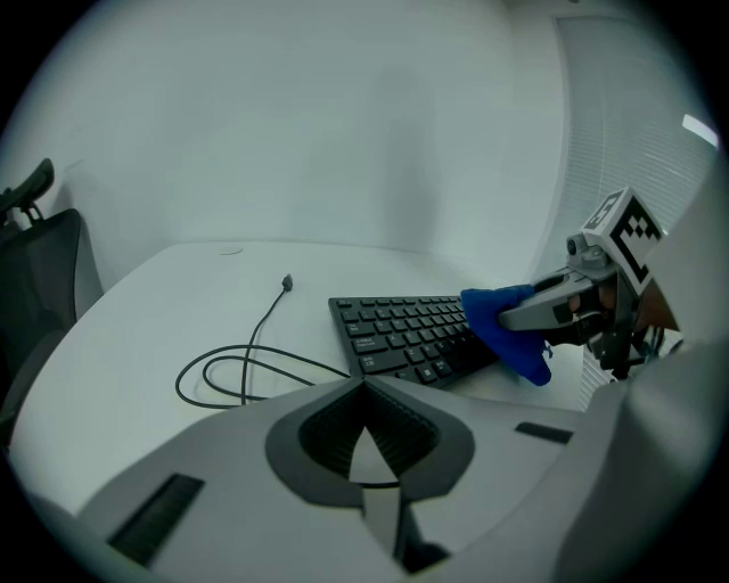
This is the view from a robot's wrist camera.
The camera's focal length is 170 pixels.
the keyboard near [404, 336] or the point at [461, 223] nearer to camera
It's the keyboard near [404, 336].
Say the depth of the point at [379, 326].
Somewhere near 16.0 cm.
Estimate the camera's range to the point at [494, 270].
Approximately 68.3 cm.
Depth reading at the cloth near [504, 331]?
It's 15.2 cm away.
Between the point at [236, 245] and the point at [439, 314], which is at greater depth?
I'd go with the point at [236, 245].
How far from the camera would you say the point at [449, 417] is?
Looks like 5.3 cm.
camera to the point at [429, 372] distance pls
Somewhere near 12.4 cm.
